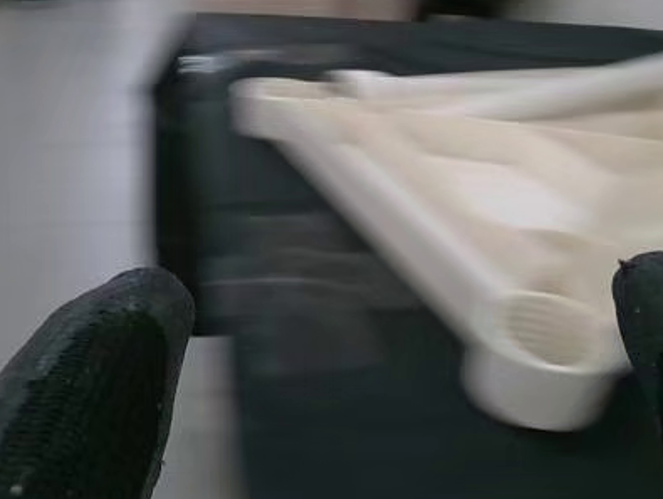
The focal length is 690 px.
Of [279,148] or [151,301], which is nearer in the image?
[151,301]

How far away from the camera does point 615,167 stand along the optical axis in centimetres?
49.5

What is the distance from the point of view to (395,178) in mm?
464

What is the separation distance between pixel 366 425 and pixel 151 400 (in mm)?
217

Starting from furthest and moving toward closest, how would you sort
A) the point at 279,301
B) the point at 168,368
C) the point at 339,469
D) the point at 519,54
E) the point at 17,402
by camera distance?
1. the point at 519,54
2. the point at 279,301
3. the point at 339,469
4. the point at 168,368
5. the point at 17,402

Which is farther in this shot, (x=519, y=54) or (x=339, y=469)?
(x=519, y=54)

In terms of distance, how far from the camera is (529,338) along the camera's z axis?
0.300 meters

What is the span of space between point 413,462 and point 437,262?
11.7 cm

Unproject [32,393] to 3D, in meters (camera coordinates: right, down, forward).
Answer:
(-0.029, 0.014, 0.069)

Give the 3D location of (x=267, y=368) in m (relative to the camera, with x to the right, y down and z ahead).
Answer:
(-0.029, 0.054, 0.315)

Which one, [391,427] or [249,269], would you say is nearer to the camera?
[391,427]

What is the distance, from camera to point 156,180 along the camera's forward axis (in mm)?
853

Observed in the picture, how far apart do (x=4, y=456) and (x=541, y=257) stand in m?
0.301

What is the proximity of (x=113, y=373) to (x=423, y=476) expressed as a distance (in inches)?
8.46

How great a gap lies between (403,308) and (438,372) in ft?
0.168

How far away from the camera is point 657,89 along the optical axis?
24.95 inches

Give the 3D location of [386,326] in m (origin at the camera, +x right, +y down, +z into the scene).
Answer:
(0.028, 0.039, 0.347)

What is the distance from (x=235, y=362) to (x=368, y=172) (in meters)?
0.183

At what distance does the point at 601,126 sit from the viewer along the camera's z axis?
23.27 inches

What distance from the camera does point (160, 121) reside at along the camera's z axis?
87.6 centimetres

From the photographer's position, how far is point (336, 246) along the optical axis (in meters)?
0.411

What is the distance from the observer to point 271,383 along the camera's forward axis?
1.004 ft

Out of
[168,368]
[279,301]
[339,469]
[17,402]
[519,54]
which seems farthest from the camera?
[519,54]
